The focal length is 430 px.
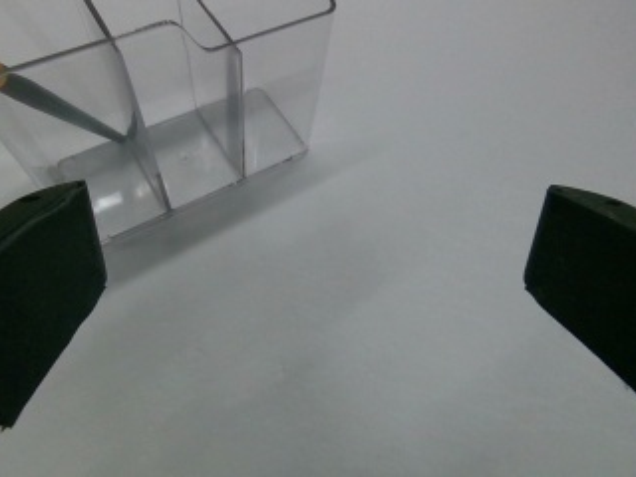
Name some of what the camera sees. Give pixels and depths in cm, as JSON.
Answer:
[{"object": "organiser", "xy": [158, 110], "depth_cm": 15.1}, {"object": "spatula", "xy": [18, 90], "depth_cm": 11.5}]

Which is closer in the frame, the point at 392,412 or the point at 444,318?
the point at 392,412

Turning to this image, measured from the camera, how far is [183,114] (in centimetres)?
16.0

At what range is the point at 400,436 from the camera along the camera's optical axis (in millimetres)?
177

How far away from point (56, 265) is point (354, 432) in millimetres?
141

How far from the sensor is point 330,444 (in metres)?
0.172

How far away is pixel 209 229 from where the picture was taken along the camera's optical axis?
21.0 centimetres

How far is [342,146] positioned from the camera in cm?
24.6

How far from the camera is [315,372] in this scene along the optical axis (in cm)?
18.4

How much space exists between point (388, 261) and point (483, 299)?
4.8cm

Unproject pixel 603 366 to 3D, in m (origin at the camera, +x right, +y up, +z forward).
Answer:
(0.129, -0.058, 0.203)

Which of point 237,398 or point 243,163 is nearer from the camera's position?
point 237,398

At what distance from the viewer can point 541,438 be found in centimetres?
18.4

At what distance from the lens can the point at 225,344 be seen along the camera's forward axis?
0.184 meters

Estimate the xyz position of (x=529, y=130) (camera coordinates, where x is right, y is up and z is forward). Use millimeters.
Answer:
(128, 66, 269)

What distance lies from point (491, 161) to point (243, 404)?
0.189 meters

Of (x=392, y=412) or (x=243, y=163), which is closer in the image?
(x=392, y=412)
